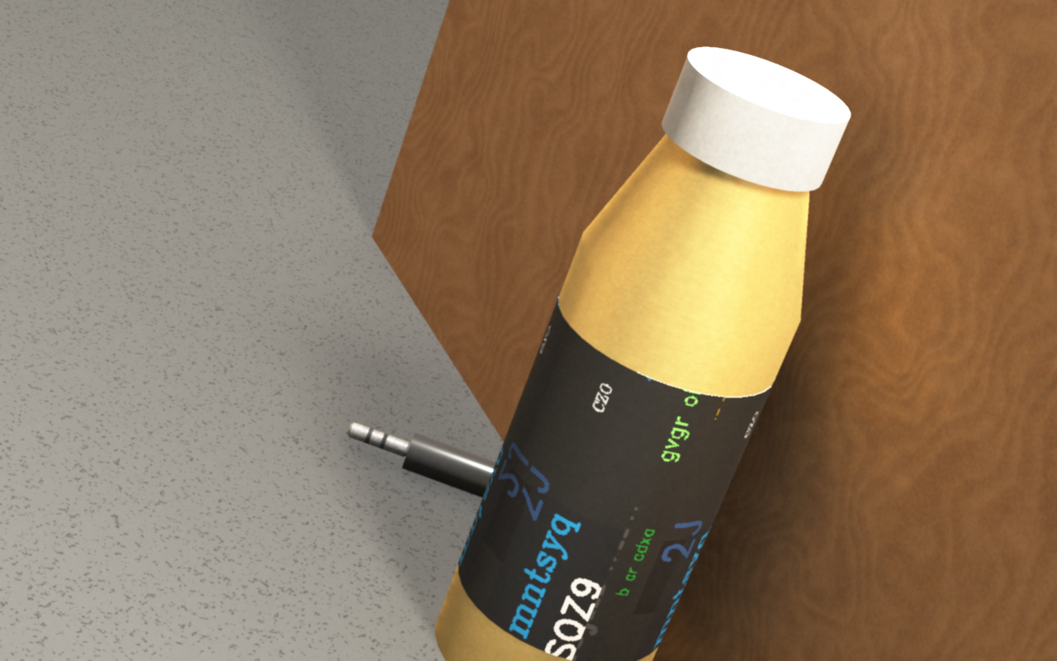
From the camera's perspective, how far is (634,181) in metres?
0.35

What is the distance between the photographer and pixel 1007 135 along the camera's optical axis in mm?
325

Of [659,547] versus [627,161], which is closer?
[659,547]

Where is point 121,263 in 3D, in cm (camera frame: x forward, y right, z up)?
(48.6, -10.0, 1.6)

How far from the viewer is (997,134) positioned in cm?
32.7

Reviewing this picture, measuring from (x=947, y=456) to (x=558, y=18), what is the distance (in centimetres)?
17.9

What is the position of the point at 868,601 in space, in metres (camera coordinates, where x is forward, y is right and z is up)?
(0.343, 0.059, -0.047)

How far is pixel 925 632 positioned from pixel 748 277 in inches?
2.62

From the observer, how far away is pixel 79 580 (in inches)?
14.37

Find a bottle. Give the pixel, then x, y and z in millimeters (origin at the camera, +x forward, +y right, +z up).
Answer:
[648,376], at (344, 21, -8)

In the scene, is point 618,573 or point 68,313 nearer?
point 618,573

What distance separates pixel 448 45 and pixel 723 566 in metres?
0.19

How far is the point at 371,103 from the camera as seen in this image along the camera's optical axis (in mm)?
649

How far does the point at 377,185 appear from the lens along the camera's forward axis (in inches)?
23.12

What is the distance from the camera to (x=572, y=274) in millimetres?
355

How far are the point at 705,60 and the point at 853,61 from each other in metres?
0.04

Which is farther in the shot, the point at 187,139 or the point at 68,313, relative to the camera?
the point at 187,139

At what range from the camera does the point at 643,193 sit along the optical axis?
0.34 metres
